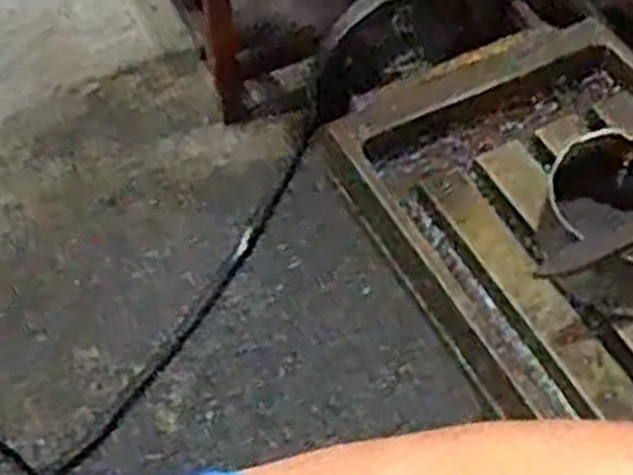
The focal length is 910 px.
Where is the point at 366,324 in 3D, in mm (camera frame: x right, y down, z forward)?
(88, 152, 1578)

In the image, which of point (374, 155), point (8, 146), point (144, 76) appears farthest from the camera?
point (144, 76)

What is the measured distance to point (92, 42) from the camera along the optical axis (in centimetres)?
195.1

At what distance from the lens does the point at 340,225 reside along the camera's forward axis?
5.209 feet

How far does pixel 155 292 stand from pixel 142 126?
42.0cm

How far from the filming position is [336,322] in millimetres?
1579

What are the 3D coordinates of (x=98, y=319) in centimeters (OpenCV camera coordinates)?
(-38.0, 14.4, 159.2)

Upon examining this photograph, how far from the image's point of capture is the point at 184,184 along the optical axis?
185.9 cm

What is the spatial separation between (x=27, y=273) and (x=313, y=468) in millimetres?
1394

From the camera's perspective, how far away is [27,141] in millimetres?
1817

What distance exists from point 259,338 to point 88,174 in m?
0.51

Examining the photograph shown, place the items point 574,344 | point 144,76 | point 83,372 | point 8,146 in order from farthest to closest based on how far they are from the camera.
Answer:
point 144,76
point 8,146
point 83,372
point 574,344

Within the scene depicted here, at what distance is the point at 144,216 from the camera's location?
5.703 ft

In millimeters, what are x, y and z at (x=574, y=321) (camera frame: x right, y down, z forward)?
(157, 51, 544)

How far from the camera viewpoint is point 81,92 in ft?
6.29

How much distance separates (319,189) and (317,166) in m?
0.04

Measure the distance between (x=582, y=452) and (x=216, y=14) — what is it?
1.73 metres

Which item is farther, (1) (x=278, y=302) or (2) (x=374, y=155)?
(1) (x=278, y=302)

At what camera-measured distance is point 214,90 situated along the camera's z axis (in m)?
1.89

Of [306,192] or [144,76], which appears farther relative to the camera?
[144,76]

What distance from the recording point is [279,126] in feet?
6.08

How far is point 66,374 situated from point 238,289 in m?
0.32
